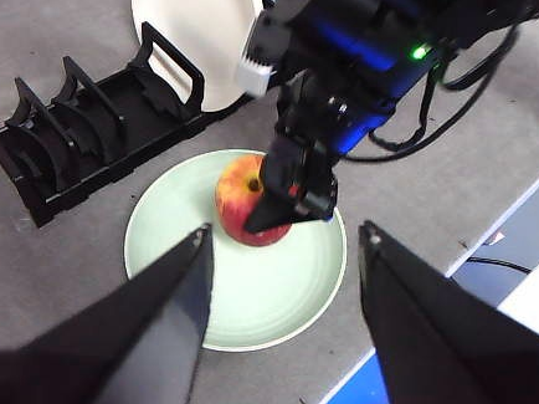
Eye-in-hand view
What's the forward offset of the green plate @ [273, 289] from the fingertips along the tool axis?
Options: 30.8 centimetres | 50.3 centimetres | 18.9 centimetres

30.8 centimetres

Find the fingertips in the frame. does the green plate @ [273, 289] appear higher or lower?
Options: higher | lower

lower

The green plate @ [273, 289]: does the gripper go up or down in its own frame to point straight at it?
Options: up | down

down

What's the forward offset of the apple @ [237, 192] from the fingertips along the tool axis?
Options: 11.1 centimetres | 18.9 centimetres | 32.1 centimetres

32.1 centimetres

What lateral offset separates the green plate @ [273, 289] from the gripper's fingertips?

left: 1.2 centimetres

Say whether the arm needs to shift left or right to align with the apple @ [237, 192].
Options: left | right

left

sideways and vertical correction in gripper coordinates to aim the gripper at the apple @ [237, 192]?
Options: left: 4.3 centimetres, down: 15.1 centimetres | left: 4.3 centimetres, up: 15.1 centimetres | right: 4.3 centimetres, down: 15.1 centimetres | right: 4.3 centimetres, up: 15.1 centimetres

left: 4.3 centimetres, down: 15.1 centimetres

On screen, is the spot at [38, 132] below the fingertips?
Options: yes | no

no

